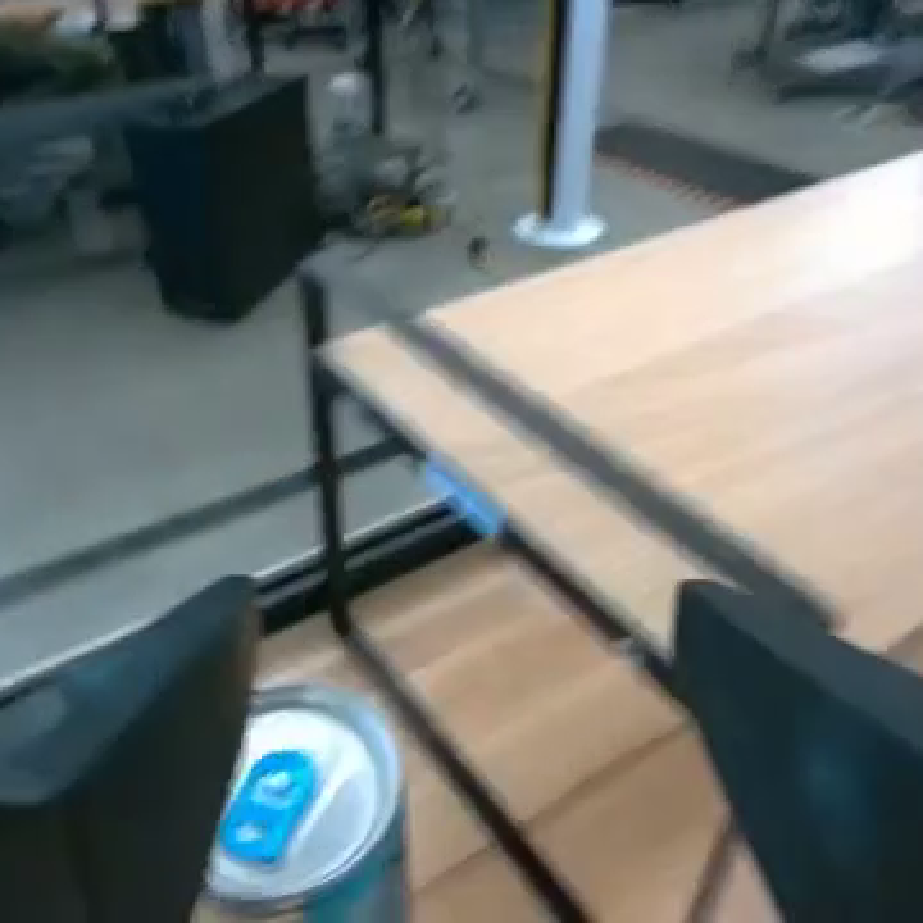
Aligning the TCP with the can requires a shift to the left.
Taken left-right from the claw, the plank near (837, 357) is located 5.7 inches right.
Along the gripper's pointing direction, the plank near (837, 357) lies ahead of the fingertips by 7.4 inches.
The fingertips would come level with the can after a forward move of 1.9 inches.
